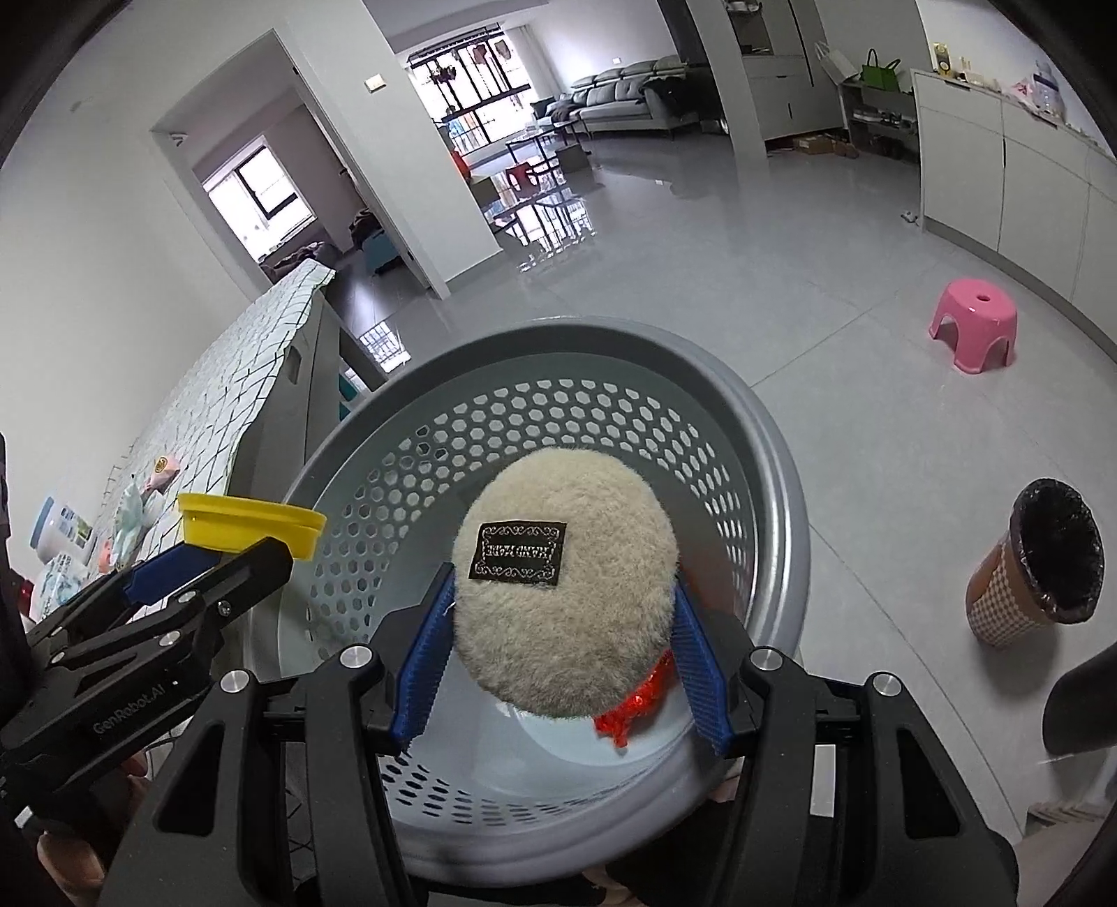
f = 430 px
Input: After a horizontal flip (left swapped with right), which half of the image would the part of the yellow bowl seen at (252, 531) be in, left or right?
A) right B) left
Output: A
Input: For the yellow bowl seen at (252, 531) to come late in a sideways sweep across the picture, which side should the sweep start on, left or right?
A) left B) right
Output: B
